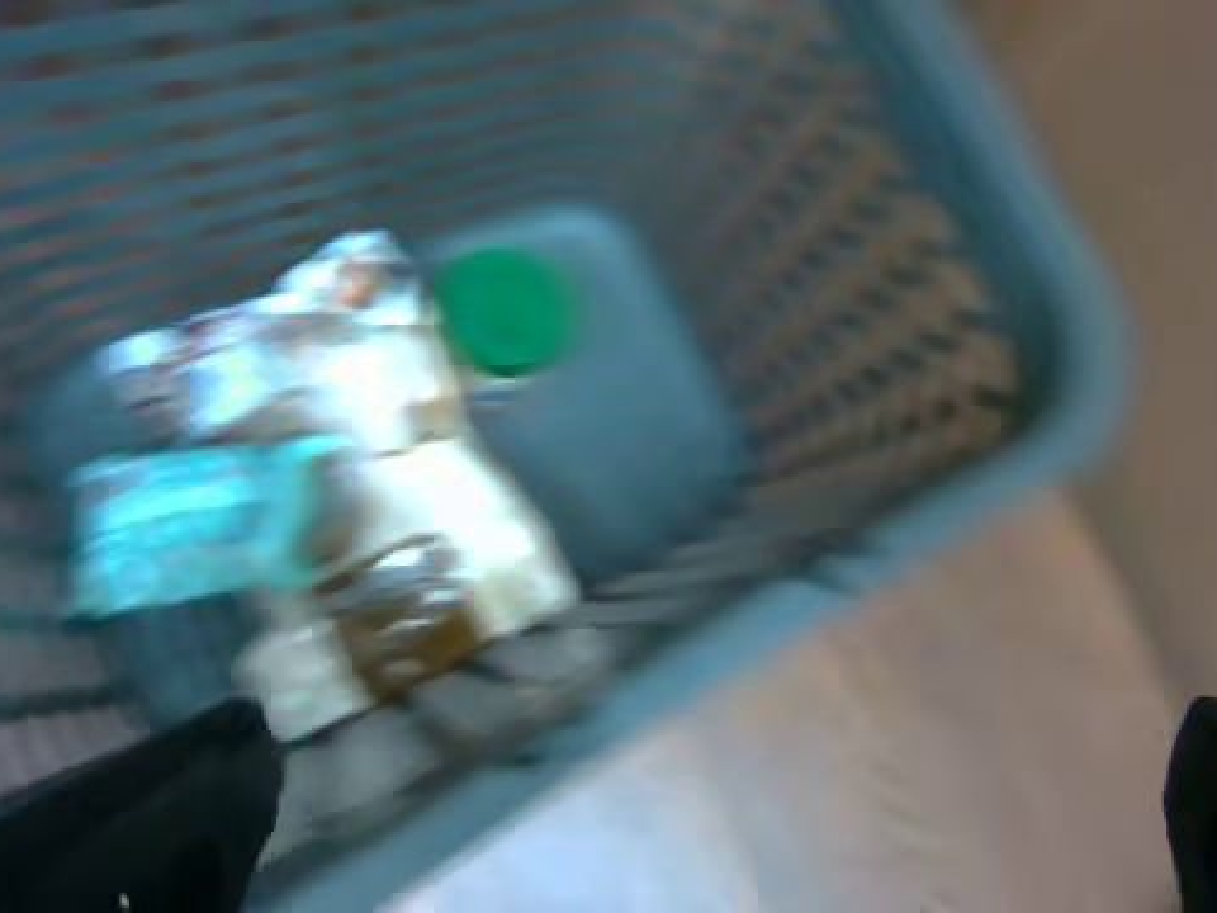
Which way should the basket located at (1048, 254) slide to reach the nearer side edge of the photo, right or left?
=> right
Would the NumPy slice img[:, img.shape[1] // 2:] include the part of the basket located at (1048, 254)?
=> yes
